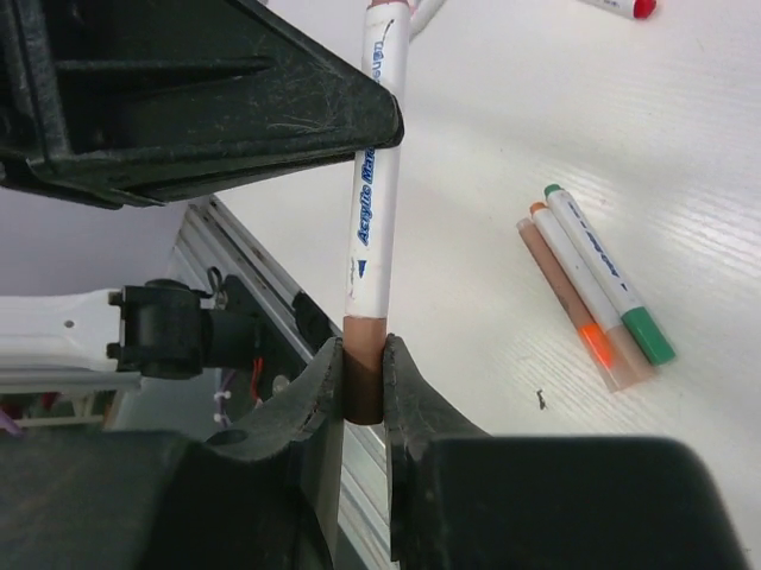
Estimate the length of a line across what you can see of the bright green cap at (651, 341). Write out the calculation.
Physical size ≈ 3.1 cm
Edge pixels: (630, 310), (666, 363)
Size in pixels = sqrt((666 - 630)^2 + (363 - 310)^2) = 64 px
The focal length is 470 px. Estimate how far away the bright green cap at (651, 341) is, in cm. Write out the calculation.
Distance from the camera = focal length * physical size / size in pixels = 470 * 3.1 / 64 = 22.8 cm
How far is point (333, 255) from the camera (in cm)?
44.8
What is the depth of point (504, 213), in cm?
32.1
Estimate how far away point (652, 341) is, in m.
0.240
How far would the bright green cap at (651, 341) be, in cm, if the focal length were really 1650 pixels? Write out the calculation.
Distance from the camera = focal length * physical size / size in pixels = 1650 * 3.1 / 64 = 79.9 cm
